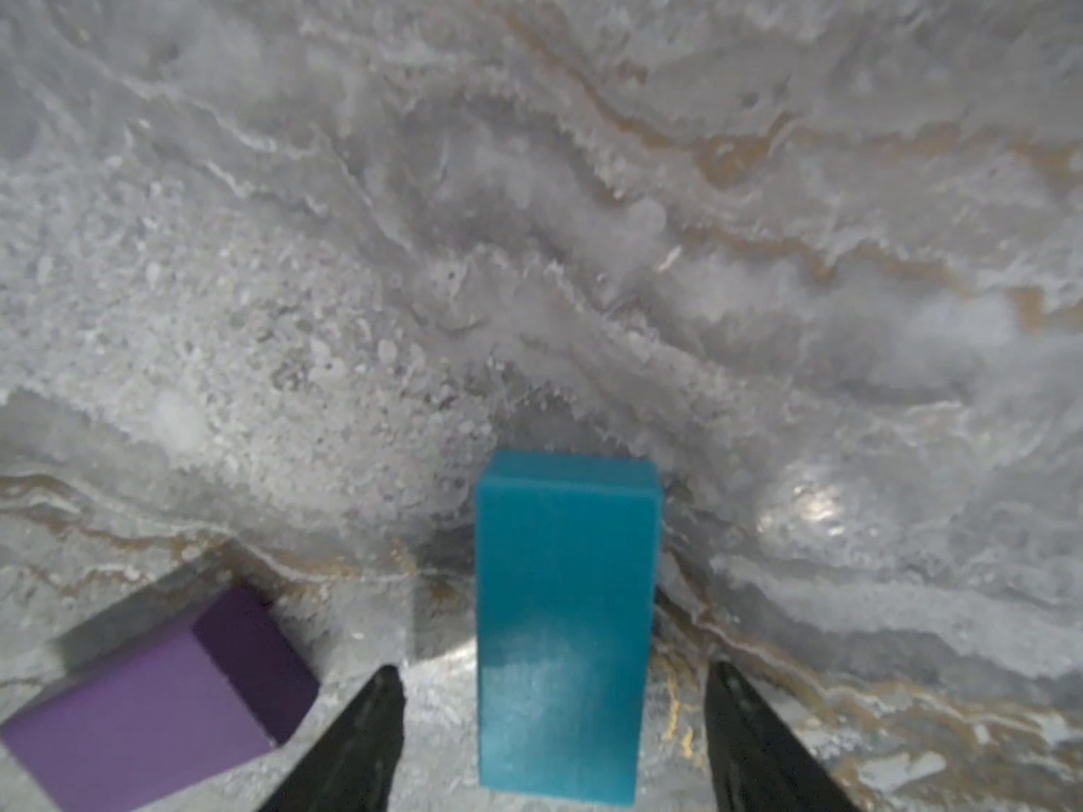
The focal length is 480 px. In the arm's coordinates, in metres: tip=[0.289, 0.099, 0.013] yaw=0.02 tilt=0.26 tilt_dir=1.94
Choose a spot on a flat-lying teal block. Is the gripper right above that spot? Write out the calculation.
Flat-lying teal block: pixel (562, 632)
Spot straight below the gripper: (564, 694)
Error right in the image ≈ 0.001 m
Error up in the image ≈ 0.020 m
Image right, in the arm's axes = (cos(yaw), sin(yaw)) = (cos(0.02), sin(0.02)) = (1.000, 0.020)
Image up, in the arm's axes = (-sin(yaw), cos(yaw)) = (-0.020, 1.000)
Move = error right × image right + error up × image up = 0.001 × (1.000, 0.020) + 0.020 × (-0.020, 1.000) = (0.001, 0.020) m
New position = tip + move = (0.289, 0.099) + (0.001, 0.020) = (0.290, 0.119) m
Length of the move = √(0.001² + 0.020²) = 0.02002 m
Lined up (within 0.02 m)? 0.02002 ≥ 0.02, so no
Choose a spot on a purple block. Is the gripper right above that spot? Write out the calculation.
Purple block: pixel (154, 706)
Spot straight below the gripper: (564, 694)
Error right in the image ≈ -0.081 m
Error up in the image ≈ -0.003 m
Image right, in the arm's axes = (cos(yaw), sin(yaw)) = (cos(0.02), sin(0.02)) = (1.000, 0.020)
Image up, in the arm's axes = (-sin(yaw), cos(yaw)) = (-0.020, 1.000)
Move = error right × image right + error up × image up = -0.081 × (1.000, 0.020) + (-0.003) × (-0.020, 1.000) = (-0.081, -0.005) m
New position = tip + move = (0.289, 0.099) + (-0.081, -0.005) = (0.208, 0.094) m
Length of the move = √((-0.081)² + (-0.005)²) = 0.081 m
Lined up (within 0.02 m)? 0.081 ≥ 0.02, so no
